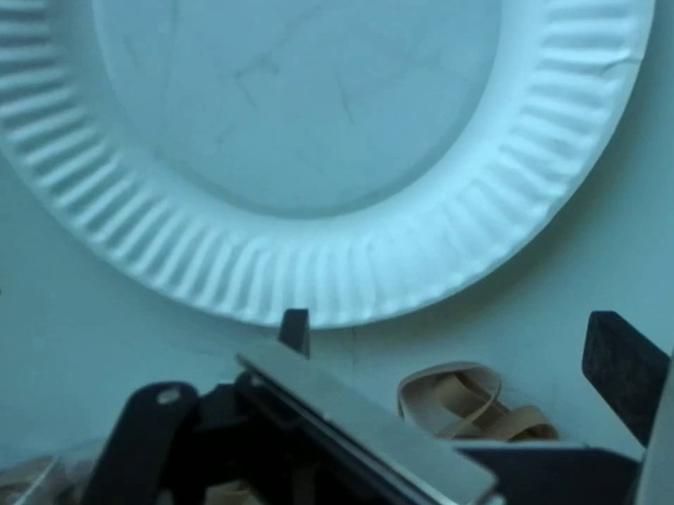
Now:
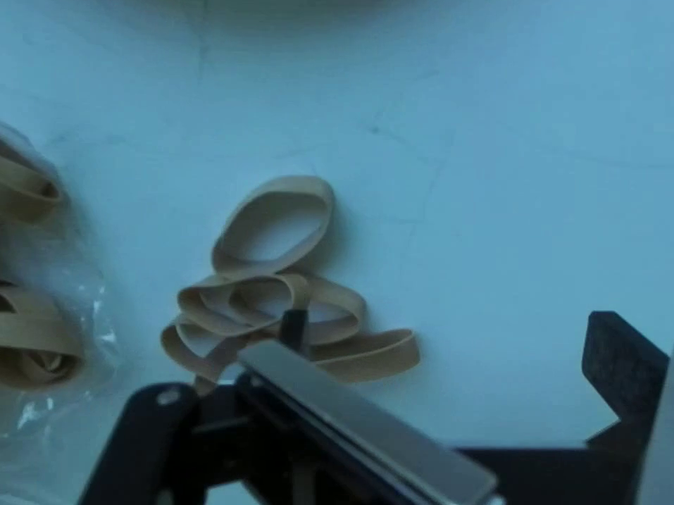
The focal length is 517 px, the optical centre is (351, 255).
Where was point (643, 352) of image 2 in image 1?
on the gripper
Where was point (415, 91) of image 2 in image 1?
[522, 360]
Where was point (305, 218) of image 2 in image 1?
hidden
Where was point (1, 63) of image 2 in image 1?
hidden
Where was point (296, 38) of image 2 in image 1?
[424, 343]
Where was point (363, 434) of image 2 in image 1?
on the gripper
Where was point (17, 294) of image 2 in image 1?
out of view
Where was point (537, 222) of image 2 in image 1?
hidden
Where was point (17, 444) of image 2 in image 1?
out of view
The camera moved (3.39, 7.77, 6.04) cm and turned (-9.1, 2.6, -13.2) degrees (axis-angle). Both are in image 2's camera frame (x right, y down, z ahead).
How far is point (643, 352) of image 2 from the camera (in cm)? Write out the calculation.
In image 1: it moves with the camera, so can't triangulate
Depth ≈ 13.3 cm
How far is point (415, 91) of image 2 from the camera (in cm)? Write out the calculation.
In image 1: (522, 360)
Lens distortion: small
Without the rotation = (522, 360) rotated by (9.1, -2.6, 13.2) degrees = (475, 308)
Parallax in y = 308 − 91 = 217 px
Pixels from centre = 308 − 255 = 53 px
Depth = (focal length × move down − pixels from centre × move ahead) / parallax = (517 × 7.77 − 53 × 6.04) / 217 = (4017.09 − 320.12) / 217 = 3696.97 / 217 = 17.0 cm
